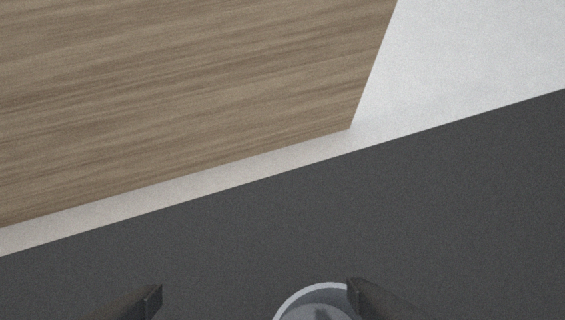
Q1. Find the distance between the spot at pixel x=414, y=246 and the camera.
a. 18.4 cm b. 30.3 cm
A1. b

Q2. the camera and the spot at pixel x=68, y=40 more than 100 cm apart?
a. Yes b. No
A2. b

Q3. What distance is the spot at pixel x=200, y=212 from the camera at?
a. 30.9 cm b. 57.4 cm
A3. a

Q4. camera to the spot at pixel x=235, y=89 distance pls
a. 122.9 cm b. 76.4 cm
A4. b

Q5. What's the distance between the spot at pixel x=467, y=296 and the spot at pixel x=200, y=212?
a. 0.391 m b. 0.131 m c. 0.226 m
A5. c

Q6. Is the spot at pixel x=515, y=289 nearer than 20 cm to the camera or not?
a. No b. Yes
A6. a

